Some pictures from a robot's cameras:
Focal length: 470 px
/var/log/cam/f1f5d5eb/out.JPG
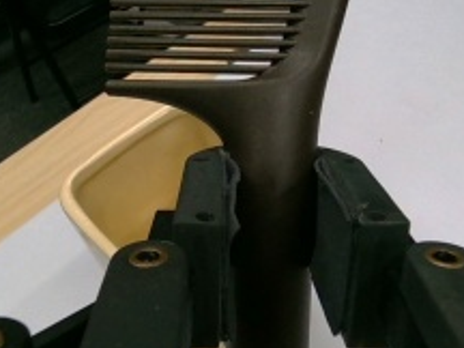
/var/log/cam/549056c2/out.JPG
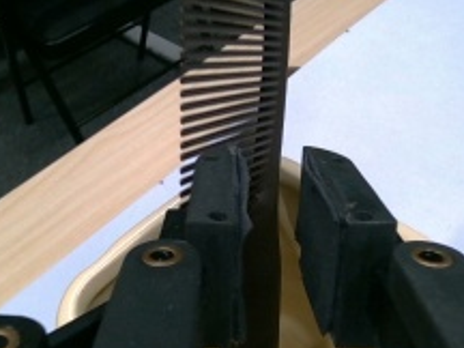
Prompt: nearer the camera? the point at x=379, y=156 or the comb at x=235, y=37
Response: the comb at x=235, y=37

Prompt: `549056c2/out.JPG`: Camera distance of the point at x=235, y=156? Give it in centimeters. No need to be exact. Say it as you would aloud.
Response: ten centimetres

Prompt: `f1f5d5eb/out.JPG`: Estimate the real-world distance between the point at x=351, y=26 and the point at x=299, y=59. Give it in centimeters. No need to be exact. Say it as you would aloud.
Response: thirty-seven centimetres

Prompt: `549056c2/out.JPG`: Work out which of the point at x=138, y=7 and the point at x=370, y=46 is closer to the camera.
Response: the point at x=370, y=46

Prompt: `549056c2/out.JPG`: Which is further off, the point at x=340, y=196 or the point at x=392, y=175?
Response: the point at x=392, y=175

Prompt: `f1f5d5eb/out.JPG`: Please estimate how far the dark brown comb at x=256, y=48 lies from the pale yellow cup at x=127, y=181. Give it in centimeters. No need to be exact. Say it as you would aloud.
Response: fourteen centimetres

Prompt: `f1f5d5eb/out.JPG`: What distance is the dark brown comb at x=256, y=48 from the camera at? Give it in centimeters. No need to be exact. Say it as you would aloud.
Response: ten centimetres

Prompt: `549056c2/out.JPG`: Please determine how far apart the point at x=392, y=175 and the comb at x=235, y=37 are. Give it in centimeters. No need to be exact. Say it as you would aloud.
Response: twenty centimetres

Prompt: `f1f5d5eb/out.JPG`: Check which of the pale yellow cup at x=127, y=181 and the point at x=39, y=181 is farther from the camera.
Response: the point at x=39, y=181

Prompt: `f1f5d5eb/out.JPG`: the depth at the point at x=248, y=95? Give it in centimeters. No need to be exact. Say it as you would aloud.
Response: nine centimetres

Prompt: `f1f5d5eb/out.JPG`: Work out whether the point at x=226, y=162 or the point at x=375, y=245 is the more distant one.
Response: the point at x=226, y=162

